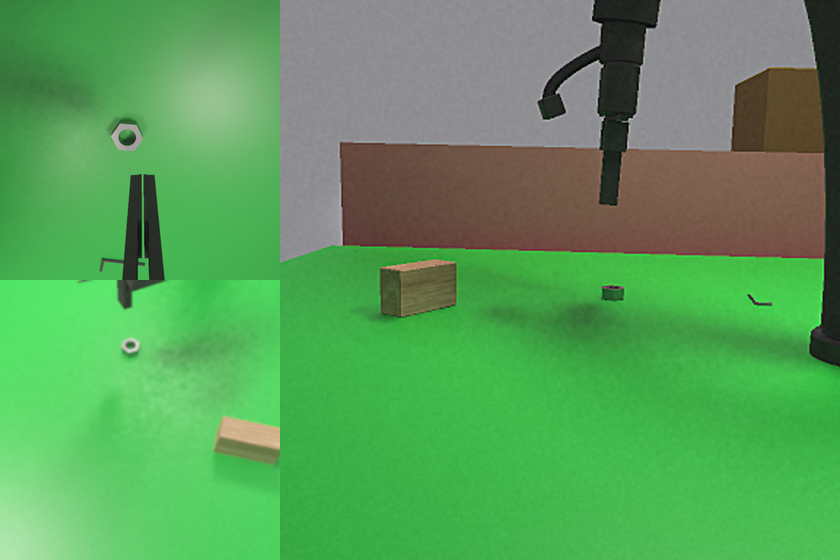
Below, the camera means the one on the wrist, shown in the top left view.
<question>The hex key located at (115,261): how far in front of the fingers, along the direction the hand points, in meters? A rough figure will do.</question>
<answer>Roughly 0.10 meters</answer>
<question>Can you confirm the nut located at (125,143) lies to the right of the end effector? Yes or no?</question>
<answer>No</answer>
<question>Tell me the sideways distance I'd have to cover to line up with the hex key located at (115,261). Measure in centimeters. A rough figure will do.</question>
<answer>3 centimeters to the left</answer>
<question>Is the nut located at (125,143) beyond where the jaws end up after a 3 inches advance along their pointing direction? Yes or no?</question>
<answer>Yes</answer>
